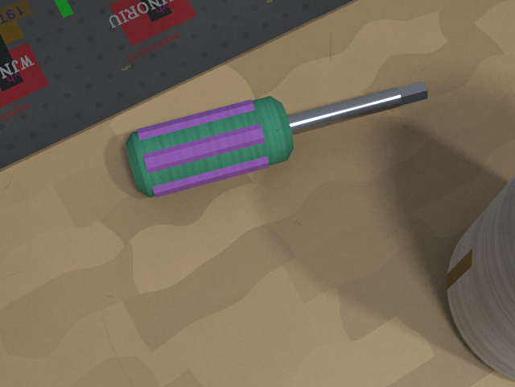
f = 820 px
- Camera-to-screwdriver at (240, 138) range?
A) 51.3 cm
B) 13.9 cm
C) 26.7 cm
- C
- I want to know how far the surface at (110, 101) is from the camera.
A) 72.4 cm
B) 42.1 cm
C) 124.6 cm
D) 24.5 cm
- C
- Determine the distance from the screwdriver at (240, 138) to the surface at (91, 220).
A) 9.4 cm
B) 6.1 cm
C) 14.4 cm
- B
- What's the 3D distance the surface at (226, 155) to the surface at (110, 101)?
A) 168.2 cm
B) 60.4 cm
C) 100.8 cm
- C
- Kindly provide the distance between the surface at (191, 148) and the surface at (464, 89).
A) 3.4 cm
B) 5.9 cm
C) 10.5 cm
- C
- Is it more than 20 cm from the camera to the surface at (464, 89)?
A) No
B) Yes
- B
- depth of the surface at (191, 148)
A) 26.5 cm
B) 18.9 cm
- A
